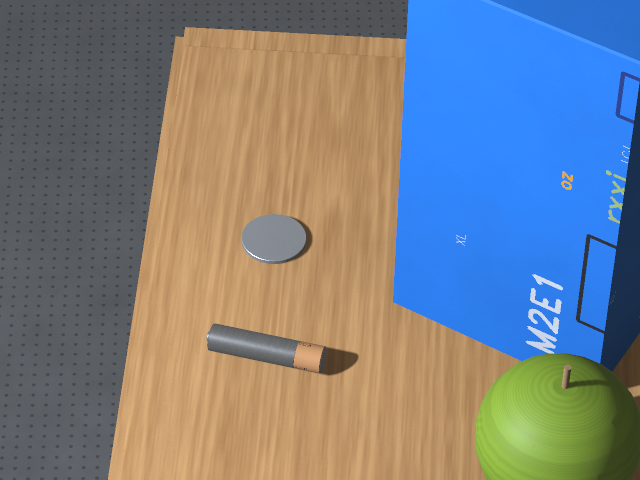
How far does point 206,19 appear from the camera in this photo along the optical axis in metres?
2.95

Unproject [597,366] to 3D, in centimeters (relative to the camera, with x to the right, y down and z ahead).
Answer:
(9.8, 4.5, 92.3)

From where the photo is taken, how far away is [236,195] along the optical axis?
104.9 cm

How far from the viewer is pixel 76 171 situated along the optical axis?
2.78 metres

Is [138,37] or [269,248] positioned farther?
[138,37]

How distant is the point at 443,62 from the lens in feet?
2.98

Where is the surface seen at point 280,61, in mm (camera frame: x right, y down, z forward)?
(-17, -75, 1104)

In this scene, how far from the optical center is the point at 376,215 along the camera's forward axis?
3.419 feet

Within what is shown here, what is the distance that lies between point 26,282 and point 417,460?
174.7 centimetres

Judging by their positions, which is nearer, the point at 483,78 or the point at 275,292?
the point at 483,78

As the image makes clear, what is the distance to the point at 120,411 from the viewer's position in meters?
0.97

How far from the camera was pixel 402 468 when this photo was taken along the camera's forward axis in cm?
95.4

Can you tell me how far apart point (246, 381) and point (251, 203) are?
0.306ft

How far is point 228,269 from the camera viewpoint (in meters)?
1.02

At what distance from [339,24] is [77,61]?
29.8cm

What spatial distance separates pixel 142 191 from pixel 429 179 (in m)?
1.83

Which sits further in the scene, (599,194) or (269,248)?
(269,248)

